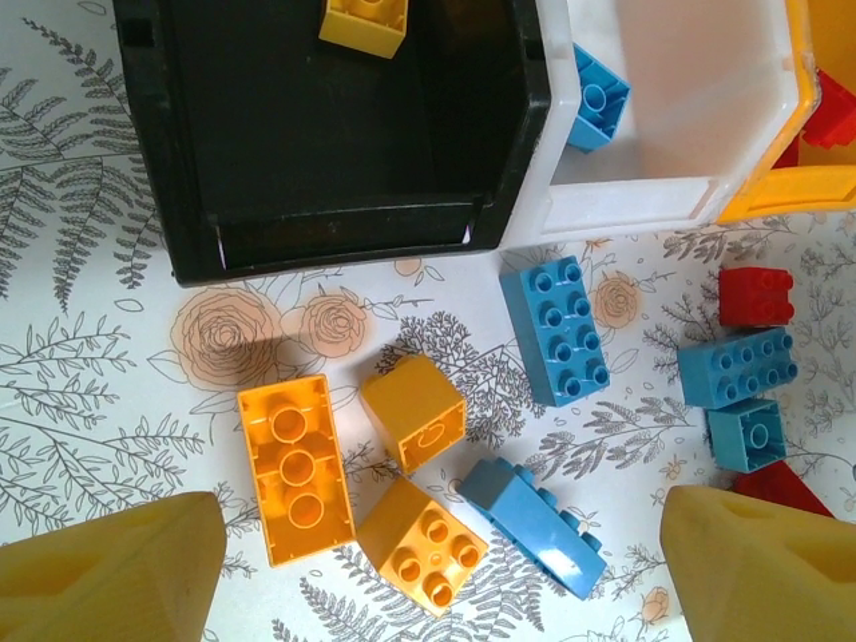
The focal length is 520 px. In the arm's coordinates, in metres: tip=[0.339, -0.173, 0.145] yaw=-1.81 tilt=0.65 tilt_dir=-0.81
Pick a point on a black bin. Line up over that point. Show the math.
Black bin: pixel (341, 230)
Where the gripper would land: (330, 439)
Error right in the image ≈ -0.001 m
Error up in the image ≈ 0.074 m
Image right, in the arm's axes = (cos(yaw), sin(yaw)) = (cos(-1.81), sin(-1.81)) = (-0.237, -0.972)
Image up, in the arm's axes = (-sin(yaw), cos(yaw)) = (0.972, -0.237)
Move = error right * image right + error up * image up = -0.001 * (-0.237, -0.972) + 0.074 * (0.972, -0.237) = (0.072, -0.017) m
Target = tip + move = (0.339, -0.173) + (0.072, -0.017) = (0.411, -0.190) m
Distance to move = sqrt(0.072^2 + (-0.017)^2) = 0.074 m
Lined up to begin with (within 0.02 m)? 0.074 >= 0.02, so no
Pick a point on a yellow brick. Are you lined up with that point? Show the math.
Yellow brick: pixel (364, 24)
Where the gripper would land: (330, 439)
Error right in the image ≈ 0.010 m
Error up in the image ≈ 0.160 m
Image right, in the arm's axes = (cos(yaw), sin(yaw)) = (cos(-1.81), sin(-1.81)) = (-0.237, -0.972)
Image up, in the arm's axes = (-sin(yaw), cos(yaw)) = (0.972, -0.237)
Move = error right * image right + error up * image up = 0.010 * (-0.237, -0.972) + 0.160 * (0.972, -0.237) = (0.153, -0.048) m
Target = tip + move = (0.339, -0.173) + (0.153, -0.048) = (0.492, -0.221) m
Distance to move = sqrt(0.153^2 + (-0.048)^2) = 0.160 m
Lined up (within 0.02 m)? 0.160 >= 0.02, so no
